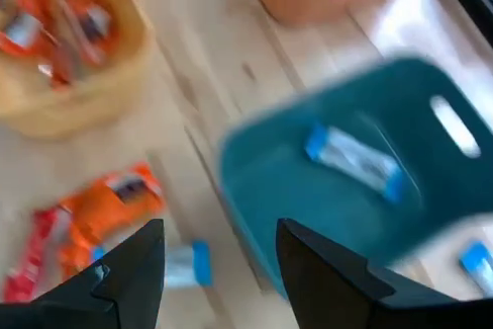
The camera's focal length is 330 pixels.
- What's the distance from the claw tips to the teal basket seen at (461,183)? Answer in a sentence.
- Right now, the teal basket is 257 mm from the gripper tips.
